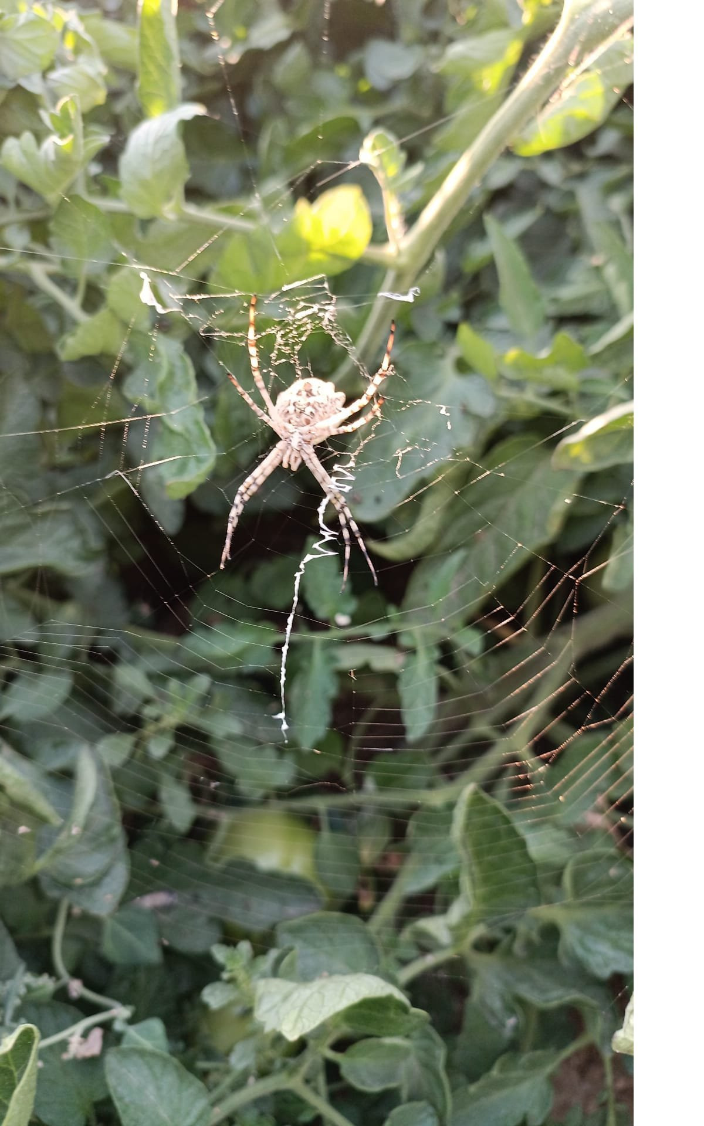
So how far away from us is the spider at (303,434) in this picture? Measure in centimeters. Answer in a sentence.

Seen from the camera, the spider at (303,434) lies at a depth of 21.4 centimetres.

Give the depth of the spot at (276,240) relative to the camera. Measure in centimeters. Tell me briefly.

The spot at (276,240) sits 16.0 centimetres from the camera.

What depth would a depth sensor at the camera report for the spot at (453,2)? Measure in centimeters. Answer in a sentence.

The distance between the camera and the spot at (453,2) comes out to 18.6 centimetres.

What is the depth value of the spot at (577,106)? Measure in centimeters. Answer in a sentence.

The spot at (577,106) lies at roughly 15.9 centimetres from the camera.

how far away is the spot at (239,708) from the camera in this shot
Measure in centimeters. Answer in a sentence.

In camera coordinates, the spot at (239,708) has a depth of 19.0 centimetres.

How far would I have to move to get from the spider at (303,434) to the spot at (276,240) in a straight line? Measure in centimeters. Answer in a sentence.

The estimated distance from the spot at (276,240) to the spider at (303,434) is 5.7 centimetres.

